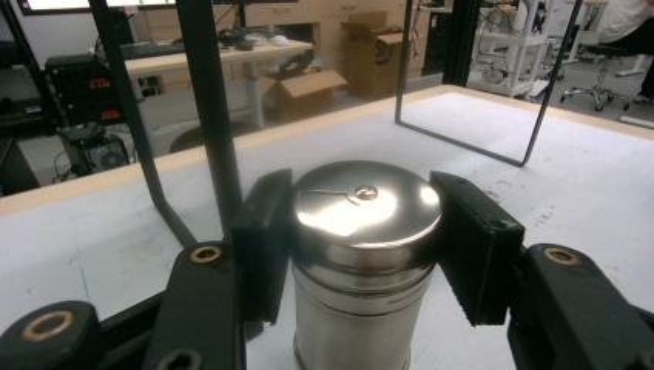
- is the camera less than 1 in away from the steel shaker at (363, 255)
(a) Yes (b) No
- (b) No
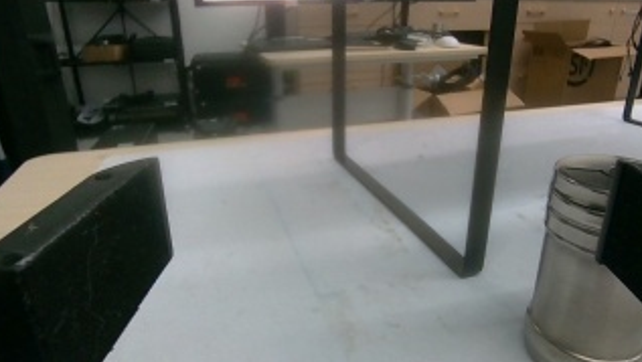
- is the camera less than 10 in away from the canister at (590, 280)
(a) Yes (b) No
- (a) Yes
